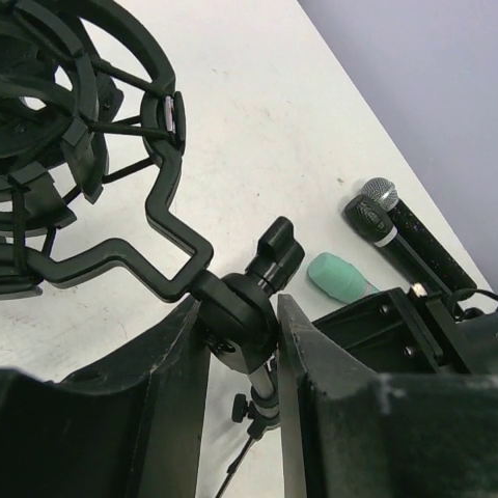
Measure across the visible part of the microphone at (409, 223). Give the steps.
Actual size ≈ 21.8 cm
Endpoints: (370, 180), (468, 288)
Apparent size = sqrt((468 - 370)^2 + (288 - 180)^2) = 146 px
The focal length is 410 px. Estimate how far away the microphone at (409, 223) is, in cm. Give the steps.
Depth = focal length * actual size / apparent size = 410 * 21.8 / 146 = 61.2 cm
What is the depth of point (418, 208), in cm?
67.5
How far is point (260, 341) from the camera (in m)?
0.132
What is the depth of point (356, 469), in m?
0.039
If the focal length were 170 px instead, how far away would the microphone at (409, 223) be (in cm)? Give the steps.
Depth = focal length * actual size / apparent size = 170 * 21.8 / 146 = 25.4 cm
